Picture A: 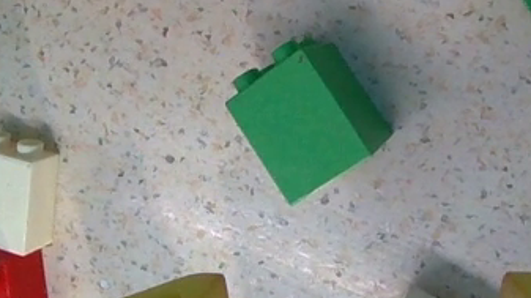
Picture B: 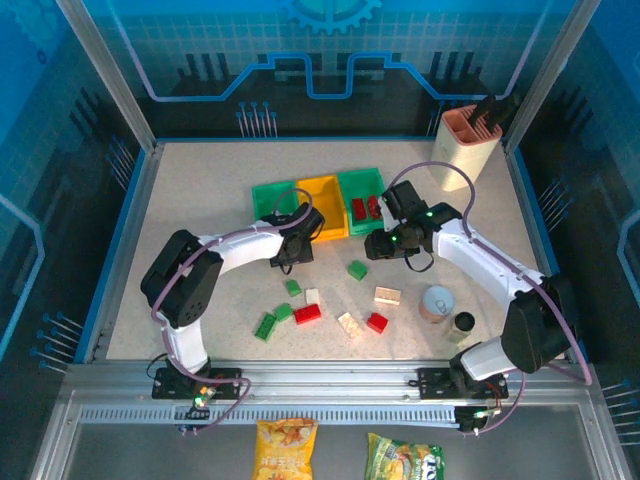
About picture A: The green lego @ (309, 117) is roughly 0.043 m across.
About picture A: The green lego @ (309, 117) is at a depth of 0.185 m.
